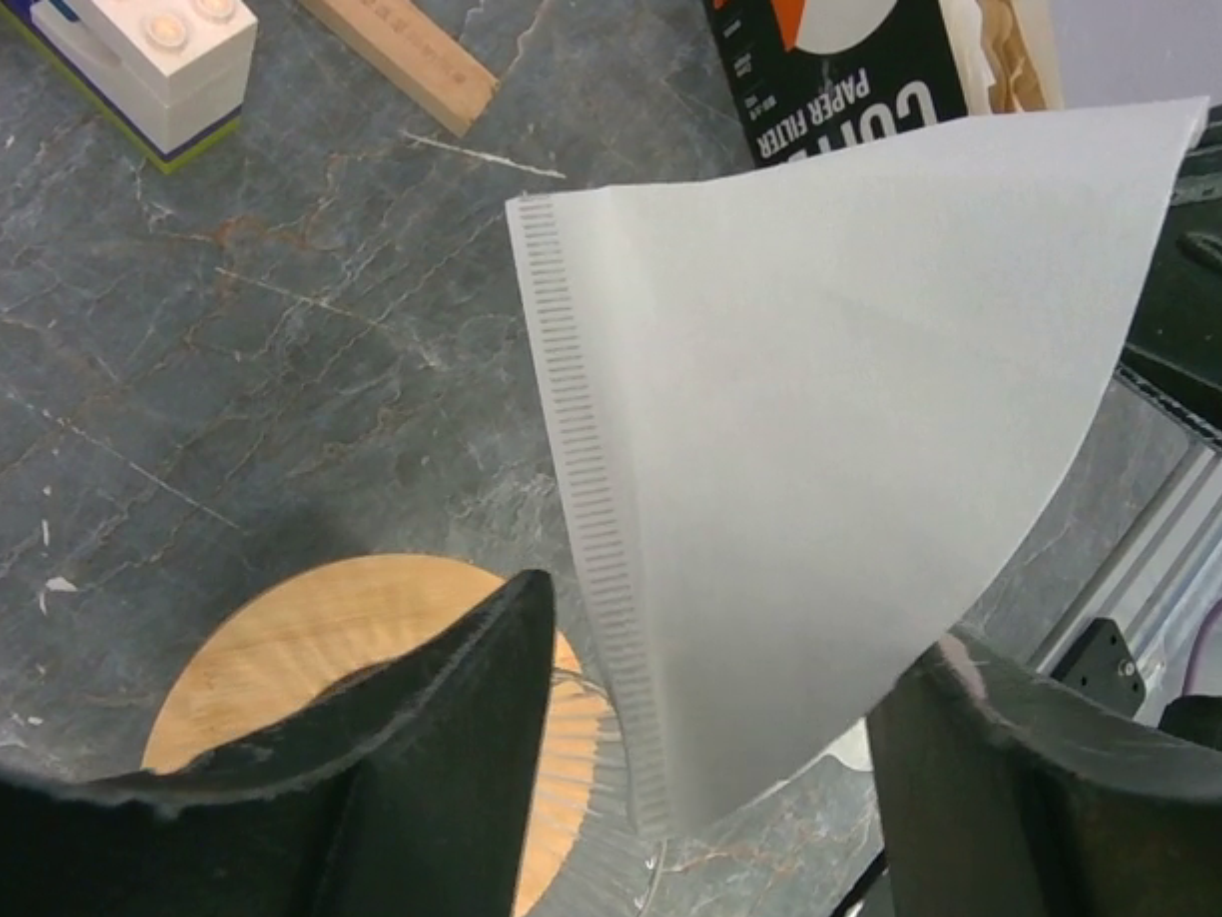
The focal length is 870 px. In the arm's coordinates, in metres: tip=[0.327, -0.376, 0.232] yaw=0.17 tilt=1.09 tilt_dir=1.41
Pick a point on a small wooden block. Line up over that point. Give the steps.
Small wooden block: at (420, 64)
Where the gripper would land: (701, 590)
Gap right in the picture ≈ -0.009 m
Gap up in the picture ≈ 0.198 m
Picture right, in the arm's axes = (cos(yaw), sin(yaw)) = (cos(0.17), sin(0.17)) = (0.986, 0.169)
Picture up, in the arm's axes = (-sin(yaw), cos(yaw)) = (-0.169, 0.986)
Move = gap right × picture right + gap up × picture up = -0.009 × (0.986, 0.169) + 0.198 × (-0.169, 0.986) = (-0.042, 0.194) m
New position = tip + move = (0.327, -0.376) + (-0.042, 0.194) = (0.285, -0.182) m
Length of the move = √((-0.042)² + 0.194²) = 0.198 m
Lined up already (within 0.02 m)? 0.198 ≥ 0.02, so no
